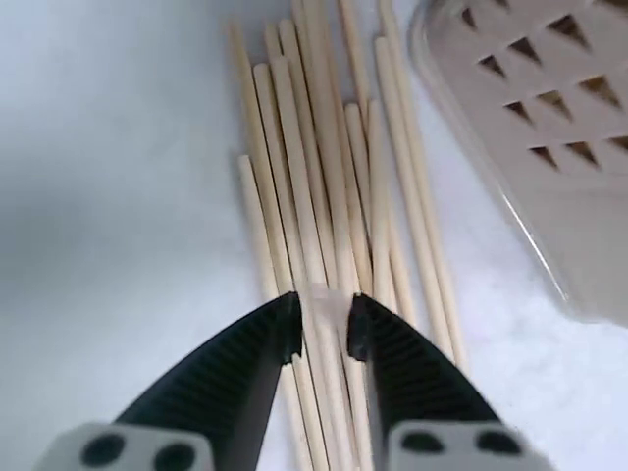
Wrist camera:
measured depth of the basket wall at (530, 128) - 0.128 m.
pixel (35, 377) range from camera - 0.146 m.
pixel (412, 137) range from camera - 0.158 m.
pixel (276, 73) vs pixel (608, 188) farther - Pixel (276, 73).
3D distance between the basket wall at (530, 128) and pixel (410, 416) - 0.089 m.
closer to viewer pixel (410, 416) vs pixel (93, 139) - Pixel (410, 416).
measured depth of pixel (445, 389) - 0.093 m.
